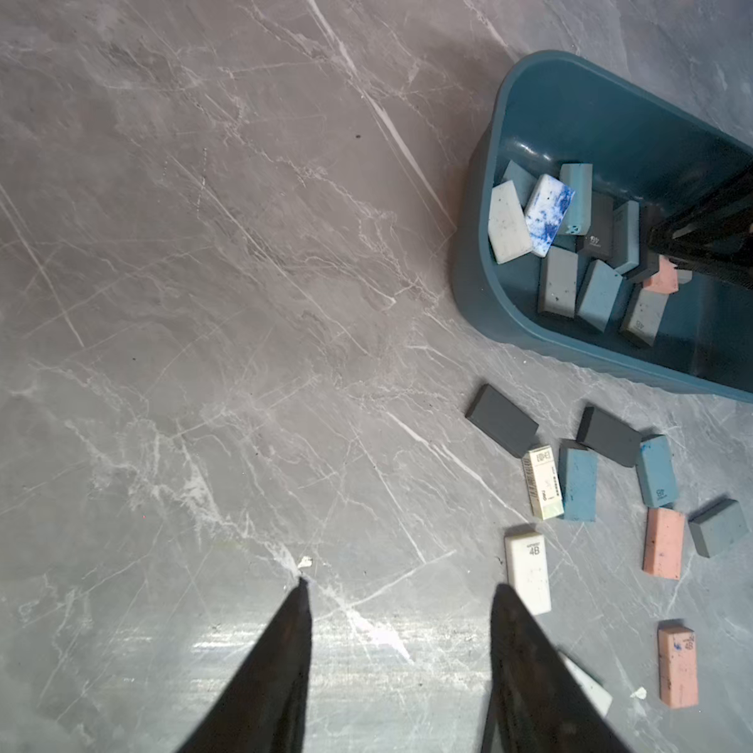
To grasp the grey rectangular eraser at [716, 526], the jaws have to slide right.
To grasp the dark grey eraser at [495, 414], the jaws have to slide right.
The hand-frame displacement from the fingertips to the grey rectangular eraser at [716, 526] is 23cm right, 15cm down and 17cm forward.
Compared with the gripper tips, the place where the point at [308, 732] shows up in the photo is lower.
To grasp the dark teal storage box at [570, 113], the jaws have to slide right.
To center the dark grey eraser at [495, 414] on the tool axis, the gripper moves 6cm right and 6cm down.
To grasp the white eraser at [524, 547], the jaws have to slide right.
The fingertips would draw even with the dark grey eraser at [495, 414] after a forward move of 17cm.
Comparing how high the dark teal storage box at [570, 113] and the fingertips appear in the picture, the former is higher.
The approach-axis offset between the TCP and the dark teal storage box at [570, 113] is 26cm.
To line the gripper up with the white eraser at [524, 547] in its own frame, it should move 8cm right and 12cm down.
